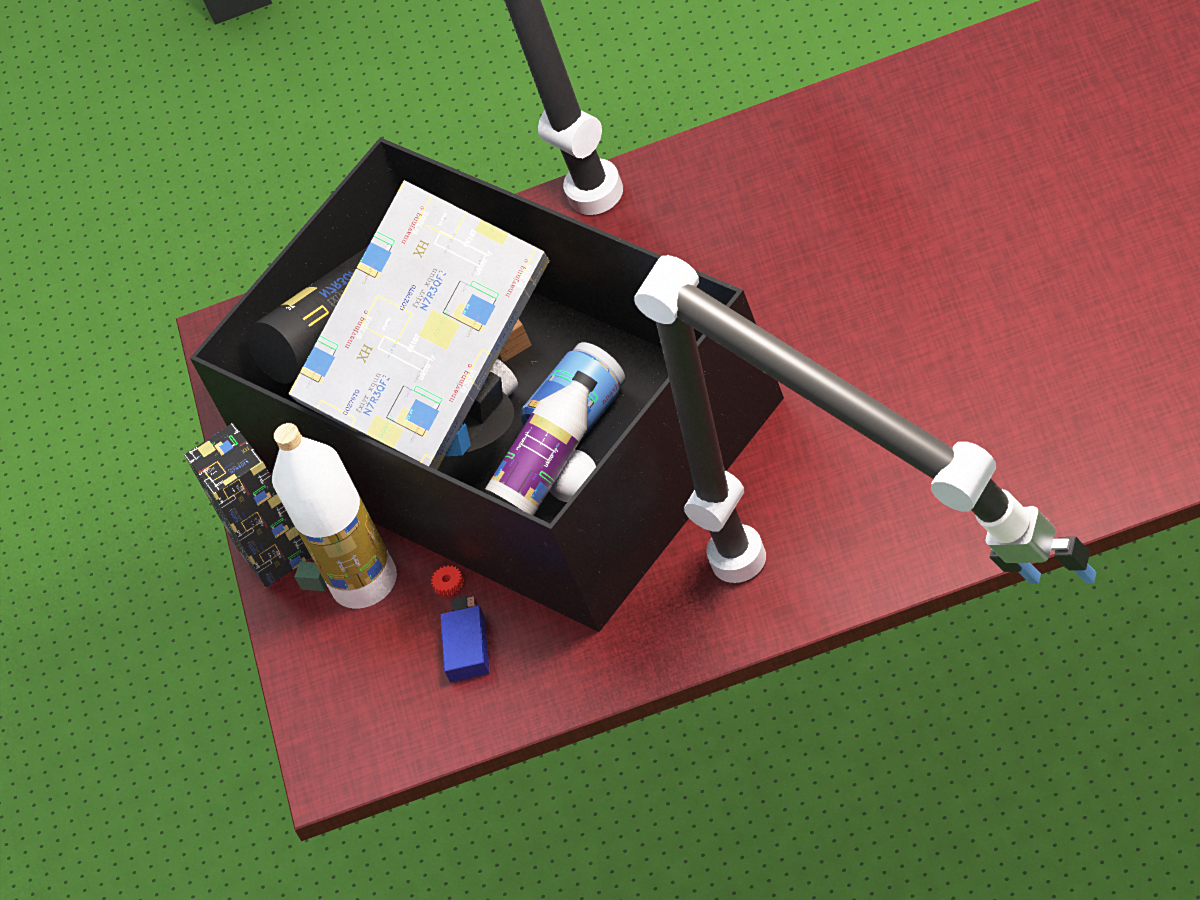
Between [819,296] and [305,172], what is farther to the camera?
[305,172]

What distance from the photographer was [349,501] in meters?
5.290

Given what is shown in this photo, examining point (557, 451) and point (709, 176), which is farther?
point (709, 176)

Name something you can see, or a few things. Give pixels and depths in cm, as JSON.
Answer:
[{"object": "block", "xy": [309, 577], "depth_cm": 543.6}, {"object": "gear", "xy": [450, 577], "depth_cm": 540.3}]

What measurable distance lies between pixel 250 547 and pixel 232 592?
4.113 ft

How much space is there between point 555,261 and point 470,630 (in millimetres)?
526

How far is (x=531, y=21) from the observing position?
17.890 ft

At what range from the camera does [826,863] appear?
239.28 inches

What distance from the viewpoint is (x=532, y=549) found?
5.222 m

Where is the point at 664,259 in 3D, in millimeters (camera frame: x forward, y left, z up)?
(4846, -73, 214)

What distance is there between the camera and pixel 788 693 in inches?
246.89

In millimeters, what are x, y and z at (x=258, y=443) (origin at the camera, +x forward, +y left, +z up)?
(5539, 439, 8)

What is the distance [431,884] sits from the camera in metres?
6.235

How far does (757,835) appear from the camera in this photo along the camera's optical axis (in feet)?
20.134

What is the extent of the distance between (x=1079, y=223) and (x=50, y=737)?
1.959 m

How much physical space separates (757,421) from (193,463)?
2.322ft

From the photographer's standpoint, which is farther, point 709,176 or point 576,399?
point 709,176

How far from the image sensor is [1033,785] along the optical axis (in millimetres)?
6065
